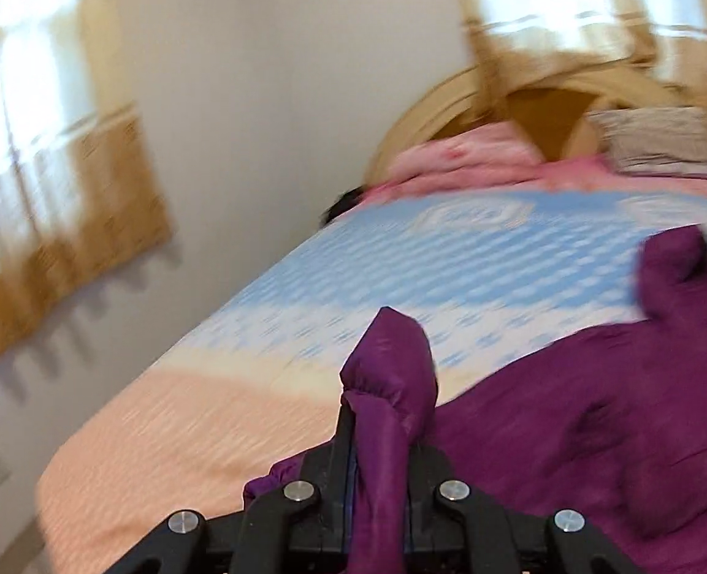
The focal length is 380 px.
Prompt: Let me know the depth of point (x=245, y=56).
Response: ~180 centimeters

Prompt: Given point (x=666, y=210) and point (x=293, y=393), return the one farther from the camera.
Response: point (x=666, y=210)

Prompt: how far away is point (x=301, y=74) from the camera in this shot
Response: ~191 centimeters

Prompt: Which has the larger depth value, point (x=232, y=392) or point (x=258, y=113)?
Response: point (x=258, y=113)

